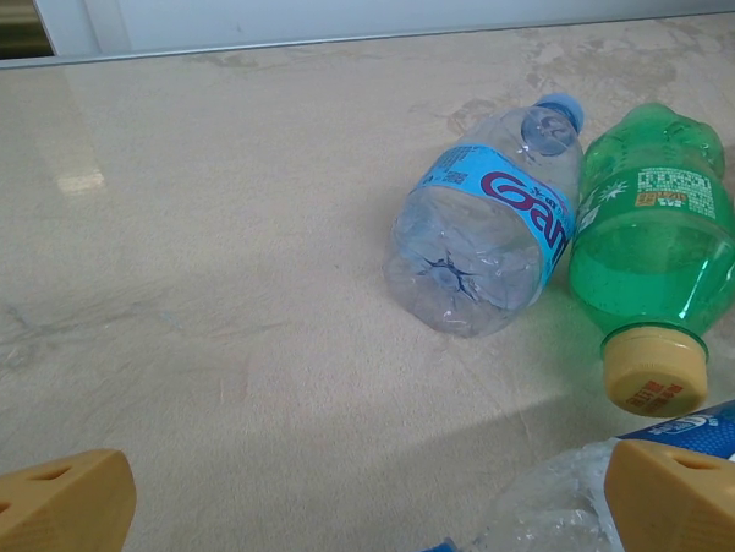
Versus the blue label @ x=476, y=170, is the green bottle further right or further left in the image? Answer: right
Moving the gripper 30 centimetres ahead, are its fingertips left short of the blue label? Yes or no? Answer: No
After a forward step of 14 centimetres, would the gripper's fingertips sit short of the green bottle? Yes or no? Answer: No
